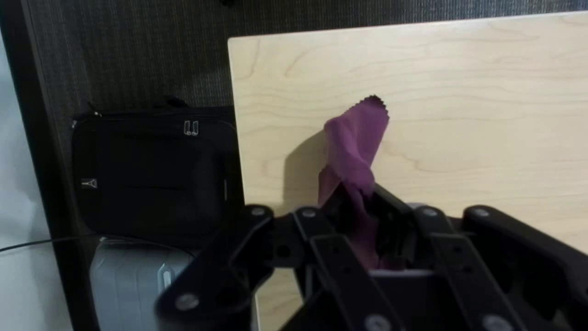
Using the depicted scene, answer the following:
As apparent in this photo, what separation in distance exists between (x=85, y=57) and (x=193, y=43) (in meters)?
0.336

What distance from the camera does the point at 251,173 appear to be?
0.265m

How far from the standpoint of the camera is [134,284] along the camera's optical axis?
912 mm

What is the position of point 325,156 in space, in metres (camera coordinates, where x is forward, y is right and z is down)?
(0.260, 0.022, -0.008)

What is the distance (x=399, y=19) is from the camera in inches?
37.75

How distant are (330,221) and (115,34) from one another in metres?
1.116

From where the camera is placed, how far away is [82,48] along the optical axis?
1.015m

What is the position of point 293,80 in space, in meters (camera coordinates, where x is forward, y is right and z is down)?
(0.249, -0.002, -0.064)

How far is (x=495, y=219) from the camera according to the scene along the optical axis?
0.120m

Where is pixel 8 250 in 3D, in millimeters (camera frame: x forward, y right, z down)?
(898, -766, 223)

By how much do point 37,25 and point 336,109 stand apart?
1.161 m

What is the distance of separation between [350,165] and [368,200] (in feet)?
0.059

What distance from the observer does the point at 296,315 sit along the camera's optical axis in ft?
0.271

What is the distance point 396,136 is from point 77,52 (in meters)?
1.107

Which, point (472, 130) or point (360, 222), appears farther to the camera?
point (472, 130)

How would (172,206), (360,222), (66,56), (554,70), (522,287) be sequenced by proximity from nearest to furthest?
(522,287)
(360,222)
(554,70)
(172,206)
(66,56)

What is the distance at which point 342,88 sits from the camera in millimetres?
249

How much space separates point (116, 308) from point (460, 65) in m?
1.035

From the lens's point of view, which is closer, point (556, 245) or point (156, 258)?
point (556, 245)

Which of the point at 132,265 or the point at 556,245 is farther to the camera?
the point at 132,265

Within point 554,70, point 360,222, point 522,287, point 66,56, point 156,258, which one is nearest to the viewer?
point 522,287

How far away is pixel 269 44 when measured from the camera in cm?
24.5

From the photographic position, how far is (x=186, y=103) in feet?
3.413
